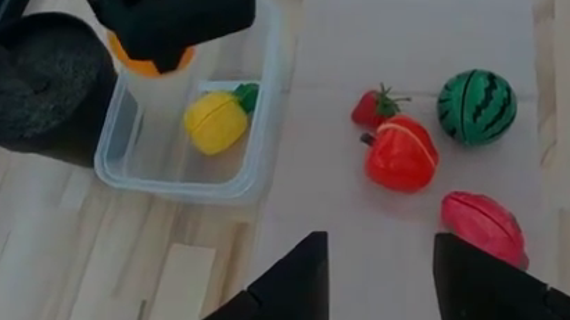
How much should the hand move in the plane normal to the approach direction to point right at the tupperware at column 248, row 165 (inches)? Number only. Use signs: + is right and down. [-3.1, 1.8]
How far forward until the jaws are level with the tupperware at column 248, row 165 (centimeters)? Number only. 20.8
